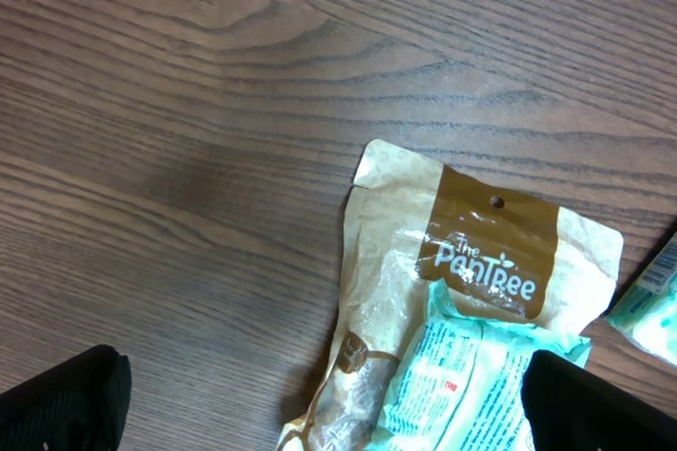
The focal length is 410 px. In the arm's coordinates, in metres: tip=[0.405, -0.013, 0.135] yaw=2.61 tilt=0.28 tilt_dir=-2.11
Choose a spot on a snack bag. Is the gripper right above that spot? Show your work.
Snack bag: at (522, 257)
Going straight down, the gripper lands at: (317, 243)
Gap right in the picture ≈ 0.106 m
Gap up in the picture ≈ -0.001 m
Picture right, in the arm's axes = (cos(yaw), sin(yaw)) = (cos(2.61), sin(2.61)) = (-0.862, 0.507)
Picture up, in the arm's axes = (-sin(yaw), cos(yaw)) = (-0.507, -0.862)
Move = gap right · picture right + gap up · picture up = 0.106 · (-0.862, 0.507) + (-0.001) · (-0.507, -0.862) = (-0.091, 0.055) m
Goal = tip + move = (0.405, -0.013) + (-0.091, 0.055) = (0.314, 0.042) m
Distance to move = √((-0.091)² + 0.055²) = 0.106 m
Lined up (within 0.02 m)? 0.106 ≥ 0.02, so no
